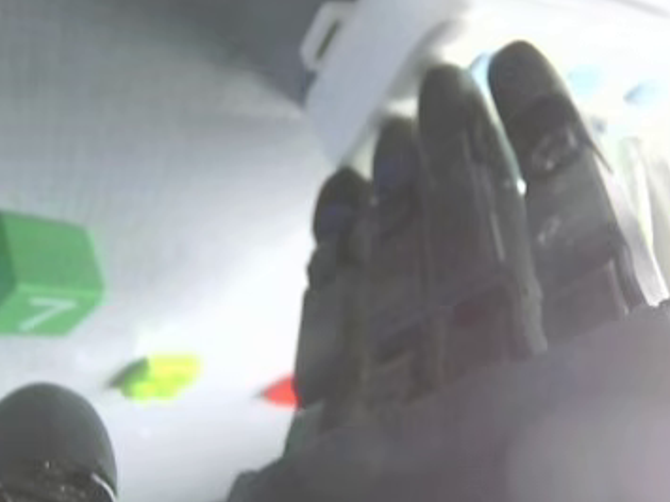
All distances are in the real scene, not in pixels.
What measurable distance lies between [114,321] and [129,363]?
4.5 cm

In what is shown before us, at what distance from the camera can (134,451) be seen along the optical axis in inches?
16.62

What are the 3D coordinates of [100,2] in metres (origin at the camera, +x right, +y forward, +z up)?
(-0.055, 0.154, 0.059)

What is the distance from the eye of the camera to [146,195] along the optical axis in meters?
0.21

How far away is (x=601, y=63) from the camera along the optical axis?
174mm

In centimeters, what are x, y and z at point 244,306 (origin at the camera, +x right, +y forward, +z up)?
(-4.5, 30.8, -2.8)

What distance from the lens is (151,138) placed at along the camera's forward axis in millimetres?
195

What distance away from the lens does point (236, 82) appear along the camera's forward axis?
0.19 m

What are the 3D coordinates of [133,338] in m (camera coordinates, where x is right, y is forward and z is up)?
(-0.095, 0.292, -0.042)

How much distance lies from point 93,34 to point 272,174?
0.08 meters

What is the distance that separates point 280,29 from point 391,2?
3.3 cm

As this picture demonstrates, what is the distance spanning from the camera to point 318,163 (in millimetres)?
235

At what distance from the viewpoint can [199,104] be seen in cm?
19.0

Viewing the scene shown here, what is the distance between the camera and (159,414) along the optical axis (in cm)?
37.8

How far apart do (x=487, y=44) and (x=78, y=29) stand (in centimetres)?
10.2

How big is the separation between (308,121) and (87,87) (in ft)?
0.23

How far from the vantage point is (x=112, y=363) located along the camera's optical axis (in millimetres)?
305

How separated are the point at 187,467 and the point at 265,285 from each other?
27.1 centimetres
